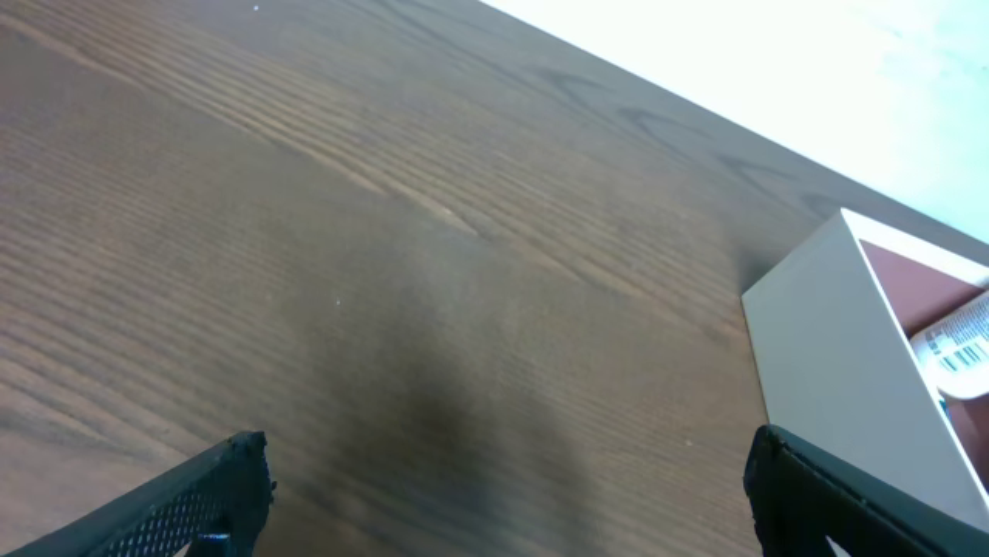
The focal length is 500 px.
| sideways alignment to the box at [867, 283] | right 8 inches |
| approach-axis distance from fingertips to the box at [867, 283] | 6 inches |
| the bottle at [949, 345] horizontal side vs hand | right |
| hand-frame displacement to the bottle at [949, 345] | right 11 inches, then down 4 inches, then forward 8 inches |
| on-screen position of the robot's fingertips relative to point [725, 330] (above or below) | below |
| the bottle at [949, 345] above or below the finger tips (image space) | above |
